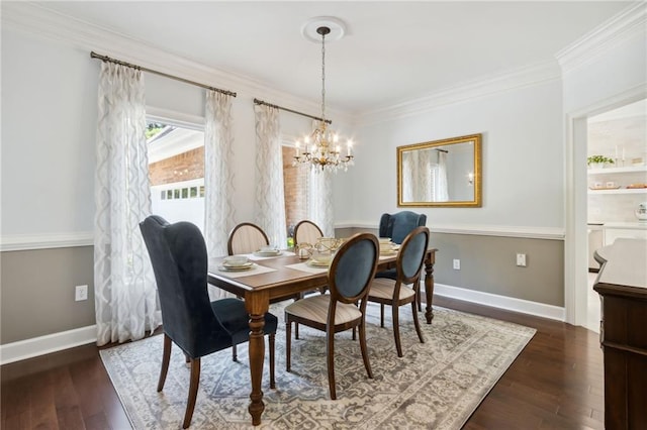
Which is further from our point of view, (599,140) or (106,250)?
(599,140)

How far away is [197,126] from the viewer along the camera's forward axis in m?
3.29

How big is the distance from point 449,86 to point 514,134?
0.95 m

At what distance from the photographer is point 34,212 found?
2.41 m

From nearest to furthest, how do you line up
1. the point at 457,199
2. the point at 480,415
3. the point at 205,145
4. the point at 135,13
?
the point at 480,415
the point at 135,13
the point at 205,145
the point at 457,199

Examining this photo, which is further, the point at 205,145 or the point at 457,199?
the point at 457,199

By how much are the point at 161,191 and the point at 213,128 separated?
1.05 m

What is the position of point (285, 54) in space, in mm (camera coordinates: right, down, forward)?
(-362, -1538, 3006)

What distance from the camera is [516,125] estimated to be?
137 inches

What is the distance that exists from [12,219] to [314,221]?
10.2ft

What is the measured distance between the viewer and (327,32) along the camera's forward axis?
2.61 meters

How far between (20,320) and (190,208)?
176cm

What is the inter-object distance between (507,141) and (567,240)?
3.95 ft

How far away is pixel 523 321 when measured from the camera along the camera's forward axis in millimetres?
3131

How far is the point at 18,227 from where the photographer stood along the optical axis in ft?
7.70

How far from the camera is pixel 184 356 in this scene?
2.41 m

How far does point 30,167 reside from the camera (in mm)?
2385

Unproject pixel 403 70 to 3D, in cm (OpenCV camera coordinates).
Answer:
(86, -156, 339)

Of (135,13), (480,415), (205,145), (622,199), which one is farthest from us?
(622,199)

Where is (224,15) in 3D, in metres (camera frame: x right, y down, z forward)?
(-0.75, -1.52, 2.40)

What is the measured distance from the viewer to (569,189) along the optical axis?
305 cm

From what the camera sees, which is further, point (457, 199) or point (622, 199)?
point (622, 199)

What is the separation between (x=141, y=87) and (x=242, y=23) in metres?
1.09
